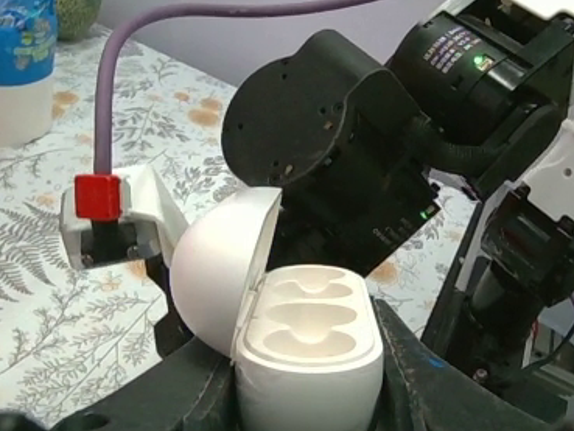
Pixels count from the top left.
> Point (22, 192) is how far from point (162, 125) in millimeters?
203
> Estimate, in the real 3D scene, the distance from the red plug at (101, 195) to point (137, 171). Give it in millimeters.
27
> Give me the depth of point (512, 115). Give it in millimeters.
261
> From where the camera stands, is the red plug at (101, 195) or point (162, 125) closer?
red plug at (101, 195)
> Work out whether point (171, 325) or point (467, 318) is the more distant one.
point (467, 318)
